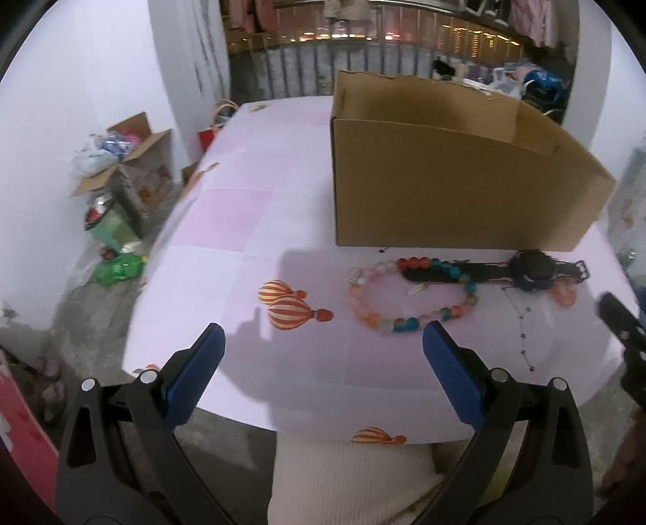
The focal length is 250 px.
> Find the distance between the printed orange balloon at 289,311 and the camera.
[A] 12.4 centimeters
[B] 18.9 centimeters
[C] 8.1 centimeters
[B] 18.9 centimeters
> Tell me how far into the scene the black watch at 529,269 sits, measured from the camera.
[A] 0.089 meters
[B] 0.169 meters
[B] 0.169 meters
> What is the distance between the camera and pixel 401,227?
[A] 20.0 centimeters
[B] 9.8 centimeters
[A] 20.0 centimeters
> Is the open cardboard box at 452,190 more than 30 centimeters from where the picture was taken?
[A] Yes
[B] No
[B] No
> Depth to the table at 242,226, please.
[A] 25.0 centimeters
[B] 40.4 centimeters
[A] 25.0 centimeters
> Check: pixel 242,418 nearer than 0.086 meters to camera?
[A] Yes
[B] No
[B] No
